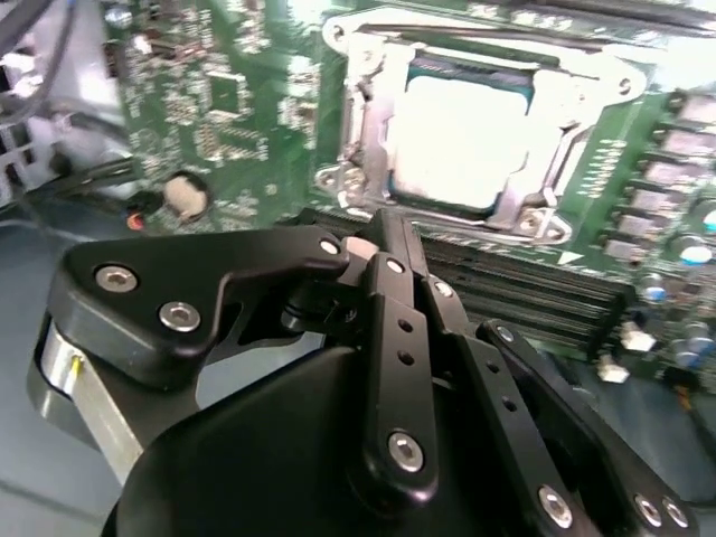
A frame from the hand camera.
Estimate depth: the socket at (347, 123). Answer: 16.6 centimetres
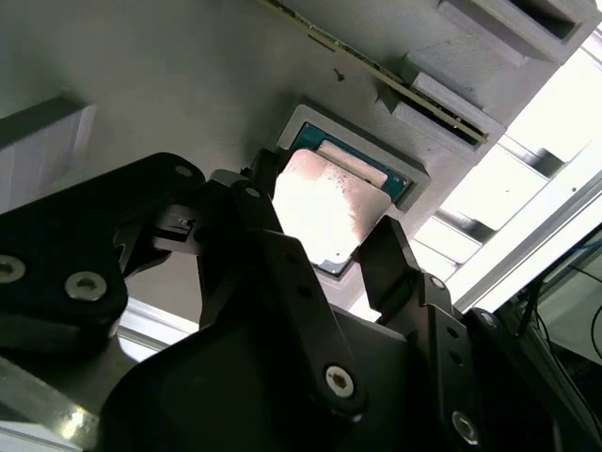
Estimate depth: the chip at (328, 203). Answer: 14.6 centimetres
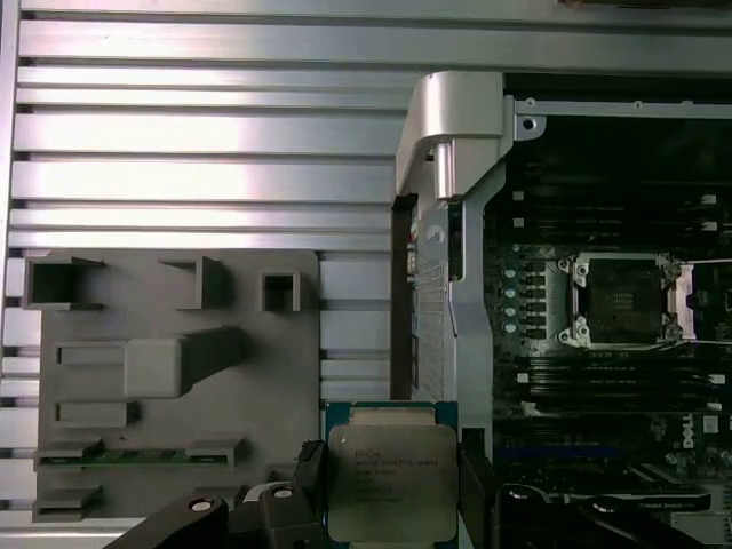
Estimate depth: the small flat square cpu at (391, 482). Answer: 14.9 centimetres
